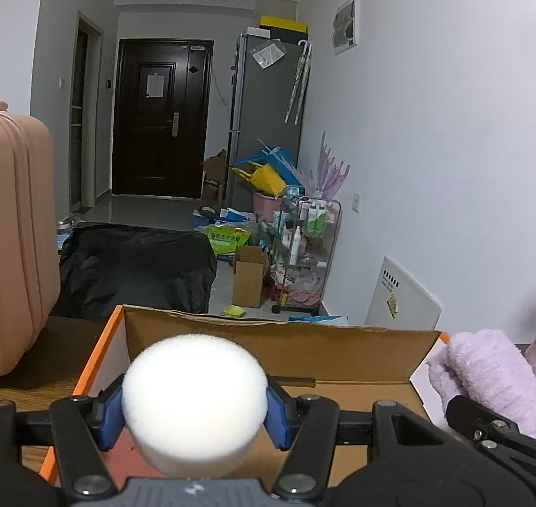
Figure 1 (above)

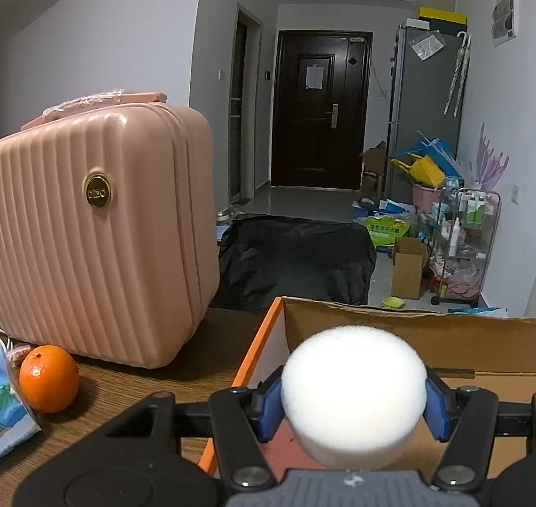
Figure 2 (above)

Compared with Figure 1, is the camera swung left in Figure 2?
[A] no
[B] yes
B

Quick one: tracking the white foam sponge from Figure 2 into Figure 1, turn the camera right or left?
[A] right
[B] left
B

